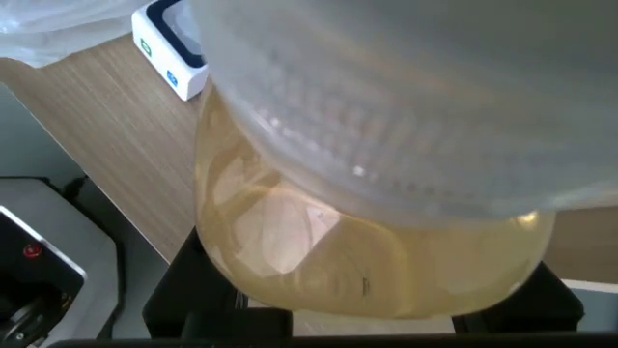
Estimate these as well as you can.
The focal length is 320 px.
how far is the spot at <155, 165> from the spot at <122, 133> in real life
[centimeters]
5.0cm
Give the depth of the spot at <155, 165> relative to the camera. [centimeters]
35.3cm
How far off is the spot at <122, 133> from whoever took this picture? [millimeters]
347mm
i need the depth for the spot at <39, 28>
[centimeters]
30.2cm
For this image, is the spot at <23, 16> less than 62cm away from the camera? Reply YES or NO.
YES
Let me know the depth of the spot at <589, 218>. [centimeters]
41.6cm
